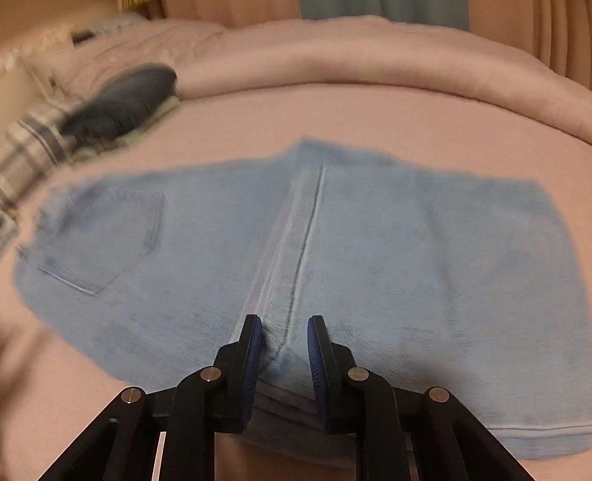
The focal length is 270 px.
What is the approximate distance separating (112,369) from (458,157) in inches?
14.15

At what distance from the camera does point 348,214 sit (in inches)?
7.33

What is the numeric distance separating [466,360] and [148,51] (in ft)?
3.659

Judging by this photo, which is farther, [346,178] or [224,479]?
[346,178]

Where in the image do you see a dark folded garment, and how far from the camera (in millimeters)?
(123, 97), 380 millimeters

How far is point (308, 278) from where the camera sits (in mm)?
155

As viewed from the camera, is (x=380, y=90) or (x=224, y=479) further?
(x=380, y=90)

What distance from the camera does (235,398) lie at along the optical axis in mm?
68

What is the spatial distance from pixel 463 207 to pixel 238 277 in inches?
6.83

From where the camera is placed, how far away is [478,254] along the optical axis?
15.0cm

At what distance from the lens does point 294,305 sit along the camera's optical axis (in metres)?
0.143

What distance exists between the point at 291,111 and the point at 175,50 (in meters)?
0.754

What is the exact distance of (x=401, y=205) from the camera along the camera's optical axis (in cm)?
18.6

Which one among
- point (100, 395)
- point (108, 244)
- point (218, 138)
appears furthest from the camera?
point (218, 138)

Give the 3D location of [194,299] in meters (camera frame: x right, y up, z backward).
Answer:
(-0.067, -0.039, -0.165)

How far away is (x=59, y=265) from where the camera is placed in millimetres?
195

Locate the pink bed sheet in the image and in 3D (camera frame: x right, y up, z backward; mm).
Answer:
(375, 118), at (104, 160, -316)

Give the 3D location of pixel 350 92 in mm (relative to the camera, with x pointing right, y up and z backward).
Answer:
(94, 251, -400)

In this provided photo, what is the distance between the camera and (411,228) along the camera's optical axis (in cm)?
17.1

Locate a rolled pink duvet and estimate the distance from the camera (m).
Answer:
(375,58), 0.362 m
